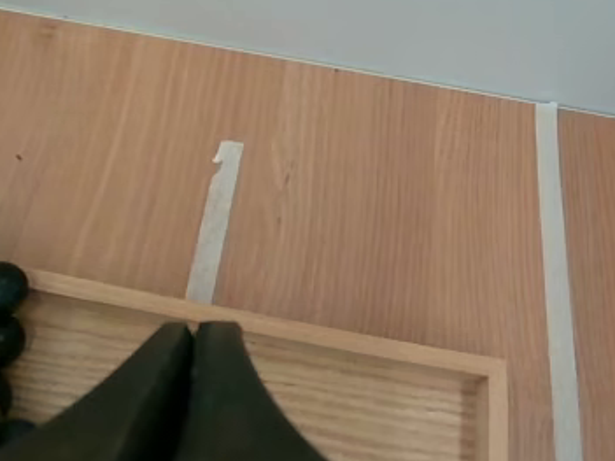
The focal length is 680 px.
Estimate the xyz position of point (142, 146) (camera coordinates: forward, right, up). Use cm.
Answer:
(33.3, -8.2, 4.2)

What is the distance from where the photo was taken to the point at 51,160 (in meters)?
0.324

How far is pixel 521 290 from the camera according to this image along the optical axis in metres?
0.327

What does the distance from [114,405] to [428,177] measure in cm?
28.2

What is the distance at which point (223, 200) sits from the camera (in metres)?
0.327

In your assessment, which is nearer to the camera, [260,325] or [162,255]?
[260,325]

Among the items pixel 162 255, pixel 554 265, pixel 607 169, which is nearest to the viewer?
pixel 162 255

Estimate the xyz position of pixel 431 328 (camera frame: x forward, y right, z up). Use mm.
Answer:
(314, 56, -44)

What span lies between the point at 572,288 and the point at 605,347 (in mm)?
30

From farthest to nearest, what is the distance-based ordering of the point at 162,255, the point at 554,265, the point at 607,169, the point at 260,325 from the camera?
the point at 607,169 > the point at 554,265 > the point at 162,255 > the point at 260,325

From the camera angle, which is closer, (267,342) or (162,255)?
(267,342)

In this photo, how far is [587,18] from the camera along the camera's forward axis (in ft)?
1.033

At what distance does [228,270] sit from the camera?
12.29 inches

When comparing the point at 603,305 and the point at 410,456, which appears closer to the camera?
the point at 410,456

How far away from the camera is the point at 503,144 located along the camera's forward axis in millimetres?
360

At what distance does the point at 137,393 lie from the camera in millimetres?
86

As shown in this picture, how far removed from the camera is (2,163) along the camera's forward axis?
1.049 feet

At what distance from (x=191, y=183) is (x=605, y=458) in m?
0.218

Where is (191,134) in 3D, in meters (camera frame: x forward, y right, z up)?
(0.340, -0.059, 0.049)

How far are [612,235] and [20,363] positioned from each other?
281 mm

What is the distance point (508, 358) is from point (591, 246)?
7.6 centimetres

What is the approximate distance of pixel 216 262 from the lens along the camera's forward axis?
313mm

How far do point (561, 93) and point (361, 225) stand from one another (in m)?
0.137
